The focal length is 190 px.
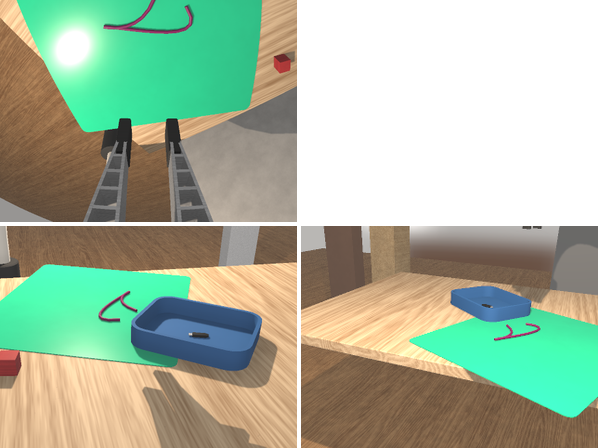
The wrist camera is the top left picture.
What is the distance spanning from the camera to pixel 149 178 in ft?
6.867

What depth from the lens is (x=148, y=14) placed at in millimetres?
331

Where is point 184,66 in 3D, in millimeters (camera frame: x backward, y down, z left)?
(-408, -96, -79)

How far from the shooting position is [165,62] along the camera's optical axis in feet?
1.320

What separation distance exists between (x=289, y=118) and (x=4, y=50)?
159.3 cm

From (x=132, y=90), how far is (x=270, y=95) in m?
0.369

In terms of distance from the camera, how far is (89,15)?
32.8cm

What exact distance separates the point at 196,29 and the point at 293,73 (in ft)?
0.977

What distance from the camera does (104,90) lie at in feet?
1.476

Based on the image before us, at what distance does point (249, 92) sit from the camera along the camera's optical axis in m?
0.453

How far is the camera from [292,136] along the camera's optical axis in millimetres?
513

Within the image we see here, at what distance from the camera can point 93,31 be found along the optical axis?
351 mm

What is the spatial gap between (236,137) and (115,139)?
427 millimetres

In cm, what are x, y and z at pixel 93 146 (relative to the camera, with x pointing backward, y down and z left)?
(-169.7, 32.3, 49.9)

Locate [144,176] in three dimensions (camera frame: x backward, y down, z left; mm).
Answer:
(-2061, 719, 45)

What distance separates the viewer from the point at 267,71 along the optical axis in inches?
16.11
